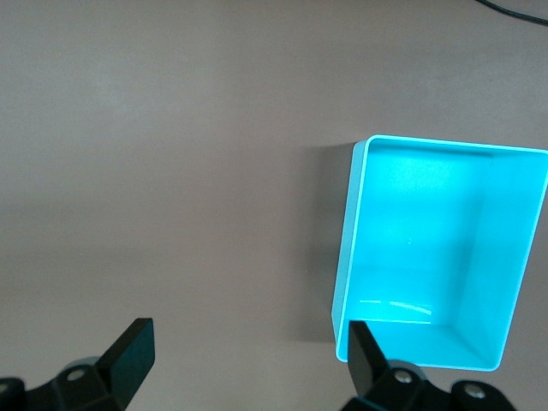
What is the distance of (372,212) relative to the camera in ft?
1.75

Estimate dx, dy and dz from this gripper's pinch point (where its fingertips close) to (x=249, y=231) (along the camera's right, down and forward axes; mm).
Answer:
(-32, -20, 375)

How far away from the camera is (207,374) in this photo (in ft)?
1.95

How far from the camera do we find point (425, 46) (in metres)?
0.48

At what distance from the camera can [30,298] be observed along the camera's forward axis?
560 millimetres

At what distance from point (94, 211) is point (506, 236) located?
24.95 inches

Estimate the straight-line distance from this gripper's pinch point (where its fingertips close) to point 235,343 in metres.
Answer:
0.46

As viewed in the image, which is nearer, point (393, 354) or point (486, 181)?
point (393, 354)

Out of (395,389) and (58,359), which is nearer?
(395,389)

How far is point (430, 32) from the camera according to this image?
0.48 m

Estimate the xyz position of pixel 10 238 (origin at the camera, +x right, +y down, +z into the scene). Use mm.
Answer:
(-435, 52, 538)

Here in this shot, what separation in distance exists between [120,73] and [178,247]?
0.920 ft

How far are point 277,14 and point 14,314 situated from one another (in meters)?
0.65

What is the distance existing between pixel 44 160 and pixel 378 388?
58.3cm

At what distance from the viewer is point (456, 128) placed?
50.8cm

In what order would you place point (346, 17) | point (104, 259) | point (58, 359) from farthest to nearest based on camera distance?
point (58, 359)
point (104, 259)
point (346, 17)

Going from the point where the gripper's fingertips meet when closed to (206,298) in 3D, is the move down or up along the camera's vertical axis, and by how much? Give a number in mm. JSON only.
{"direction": "down", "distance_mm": 96}

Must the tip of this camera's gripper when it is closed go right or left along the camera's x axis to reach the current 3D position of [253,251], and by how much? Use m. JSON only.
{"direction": "left", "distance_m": 0.027}

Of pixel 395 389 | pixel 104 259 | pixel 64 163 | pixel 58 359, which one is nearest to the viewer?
pixel 395 389

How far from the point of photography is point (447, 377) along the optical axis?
0.60 meters

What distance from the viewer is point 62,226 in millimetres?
534

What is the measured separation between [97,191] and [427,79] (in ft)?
1.77

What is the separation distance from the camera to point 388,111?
50.2cm

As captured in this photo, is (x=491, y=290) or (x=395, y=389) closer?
(x=395, y=389)

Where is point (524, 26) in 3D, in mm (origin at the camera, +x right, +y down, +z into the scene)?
(362, -263, 480)

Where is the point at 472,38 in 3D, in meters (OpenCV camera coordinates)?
(0.288, -0.247, 0.482)

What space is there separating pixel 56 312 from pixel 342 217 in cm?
51.4
